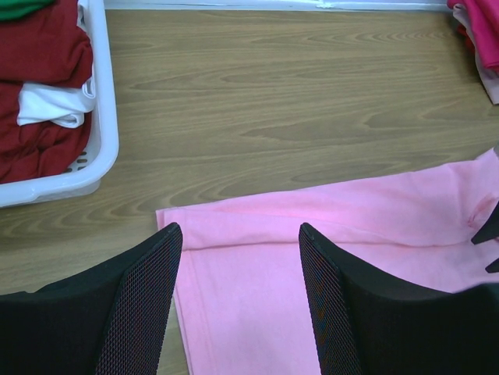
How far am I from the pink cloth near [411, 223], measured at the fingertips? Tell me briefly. 32.4 cm, roughly.
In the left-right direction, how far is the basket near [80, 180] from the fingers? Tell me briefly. Should be 12.5 cm to the left.
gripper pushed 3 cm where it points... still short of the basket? Yes
